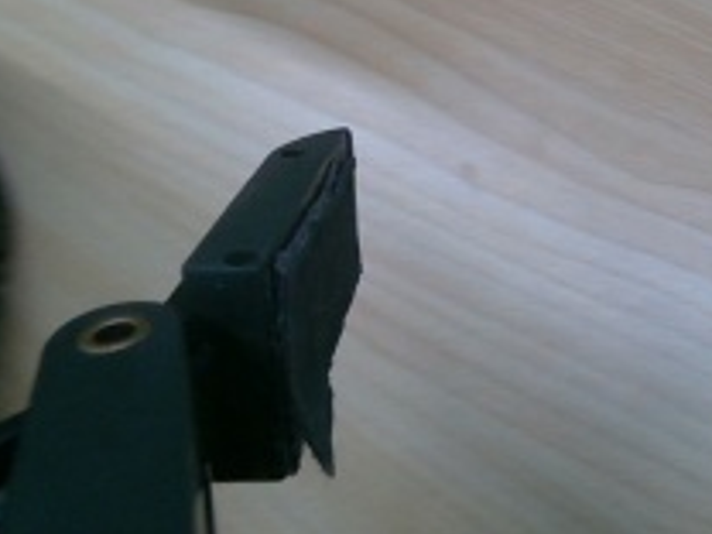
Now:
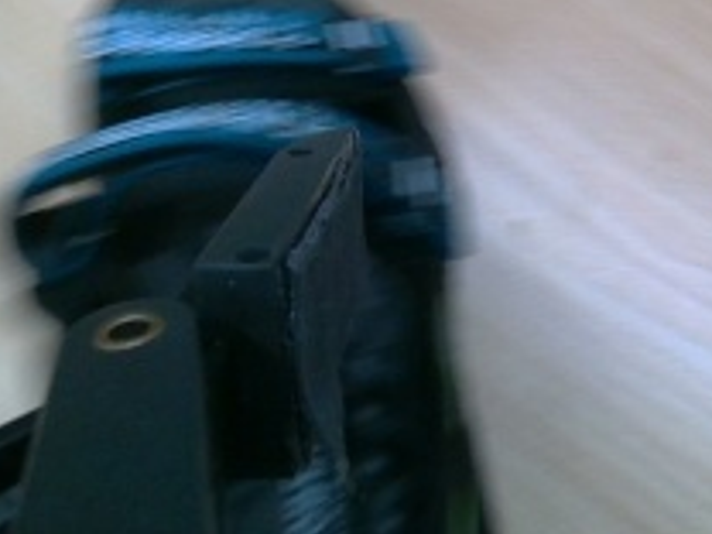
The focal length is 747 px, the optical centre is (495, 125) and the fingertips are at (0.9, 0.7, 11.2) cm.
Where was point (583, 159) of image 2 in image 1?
[537, 90]
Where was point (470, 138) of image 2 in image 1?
[409, 85]
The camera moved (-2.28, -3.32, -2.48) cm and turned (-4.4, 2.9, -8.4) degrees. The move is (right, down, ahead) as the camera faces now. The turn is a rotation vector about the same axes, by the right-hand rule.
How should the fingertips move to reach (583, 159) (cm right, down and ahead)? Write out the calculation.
Match in image 1: (537, 90)
Lens distortion: small
Corrected for the turn = (537, 90) rotated by (4.4, -2.9, 8.4) degrees = (508, 36)
Shift in y = 36 - 159 = -123 px
Pixels from centre = 36 - 125 = -89 px
Depth = (focal length · move down - pixels from centre · move ahead) / shift = (747 · (-3.32) - (-89) · (-2.48)) / (-123) = (-2480.04 - 220.72) / (-123) = -2700.76 / (-123) = 22.0 cm
Right of the camera = (x - centre x) · depth / focal length = (583 - 495) · 22.0 / 747 = 2.6 cm
Down from the camera = (y - centre y) · depth / focal length = (159 - 125) · 22.0 / 747 = 1.0 cm
Offset = (right, down, depth) - fingertips = (2.6, 1.0, 22.0) - (0.9, 0.7, 11.2) = (1.7, 0.3, 10.8) cm
Between the fingers? no
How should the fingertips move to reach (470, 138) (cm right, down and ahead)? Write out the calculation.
Match in image 1: (409, 85)
Lens distortion: small
Corrected for the turn = (409, 85) rotated by (4.4, -2.9, 8.4) degrees = (381, 12)
Shift in y = 12 - 138 = -126 px
Pixels from centre = 12 - 125 = -113 px
Depth = (focal length · move down - pixels from centre · move ahead) / shift = (747 · (-3.32) - (-113) · (-2.48)) / (-126) = (-2480.04 - 280.24) / (-126) = -2760.28 / (-126) = 21.9 cm
Right of the camera = (x - centre x) · depth / focal length = (470 - 495) · 21.9 / 747 = -0.7 cm
Down from the camera = (y - centre y) · depth / focal length = (138 - 125) · 21.9 / 747 = 0.4 cm
Offset = (right, down, depth) - fingertips = (-0.7, 0.4, 21.9) - (0.9, 0.7, 11.2) = (-1.6, -0.3, 10.7) cm
Between the fingers? no
